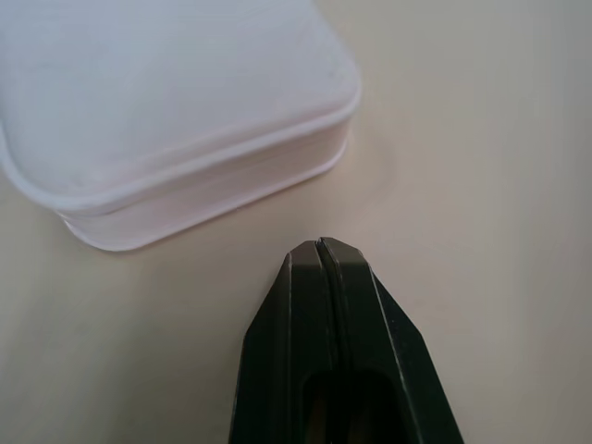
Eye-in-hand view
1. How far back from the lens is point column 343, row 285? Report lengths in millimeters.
66
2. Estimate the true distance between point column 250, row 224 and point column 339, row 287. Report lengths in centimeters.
4
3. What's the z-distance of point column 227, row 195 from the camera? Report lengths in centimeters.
10
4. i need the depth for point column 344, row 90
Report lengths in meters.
0.10
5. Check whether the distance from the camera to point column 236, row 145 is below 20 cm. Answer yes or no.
Yes
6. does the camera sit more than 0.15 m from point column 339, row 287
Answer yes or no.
No
